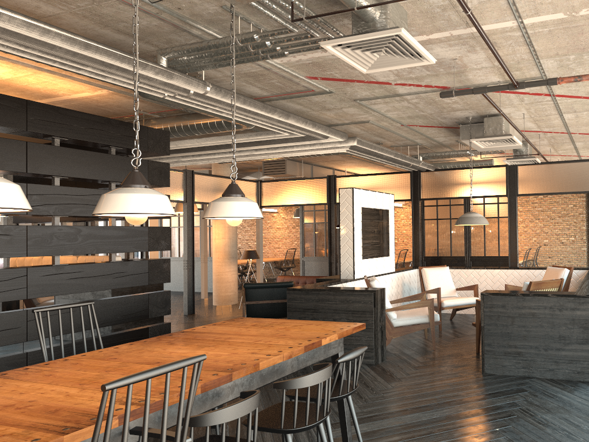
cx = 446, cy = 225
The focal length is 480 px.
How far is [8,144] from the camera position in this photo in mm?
4267

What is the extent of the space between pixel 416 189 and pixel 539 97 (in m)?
4.24

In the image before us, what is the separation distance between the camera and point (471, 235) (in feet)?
34.1

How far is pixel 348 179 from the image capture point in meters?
10.2

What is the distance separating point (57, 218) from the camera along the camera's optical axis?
187 inches

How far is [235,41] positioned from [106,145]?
2.68m

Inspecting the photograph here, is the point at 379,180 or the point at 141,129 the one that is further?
the point at 379,180

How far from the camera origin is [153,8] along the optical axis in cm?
345

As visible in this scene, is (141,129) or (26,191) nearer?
(26,191)

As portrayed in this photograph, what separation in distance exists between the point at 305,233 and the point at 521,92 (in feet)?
25.2

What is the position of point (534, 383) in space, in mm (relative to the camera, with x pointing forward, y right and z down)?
(4550, 845, 1494)

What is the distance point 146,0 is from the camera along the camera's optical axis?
10.9ft

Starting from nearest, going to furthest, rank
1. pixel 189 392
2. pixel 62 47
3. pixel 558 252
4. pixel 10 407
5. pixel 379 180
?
pixel 189 392
pixel 10 407
pixel 62 47
pixel 379 180
pixel 558 252

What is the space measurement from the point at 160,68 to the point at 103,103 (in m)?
2.88

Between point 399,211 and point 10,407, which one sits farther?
point 399,211

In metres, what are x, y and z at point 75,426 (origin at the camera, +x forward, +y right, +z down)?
(1.66, -1.29, 0.70)

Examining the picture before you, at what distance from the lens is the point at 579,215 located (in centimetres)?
1326

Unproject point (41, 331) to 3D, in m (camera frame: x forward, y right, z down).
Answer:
(2.88, -2.44, 0.64)

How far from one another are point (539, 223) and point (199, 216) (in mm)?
9340

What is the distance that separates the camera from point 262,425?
246cm

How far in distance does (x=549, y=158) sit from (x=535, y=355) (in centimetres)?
691

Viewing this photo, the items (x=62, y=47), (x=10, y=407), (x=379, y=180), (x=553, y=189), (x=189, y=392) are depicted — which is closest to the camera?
(x=189, y=392)

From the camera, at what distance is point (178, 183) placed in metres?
8.95
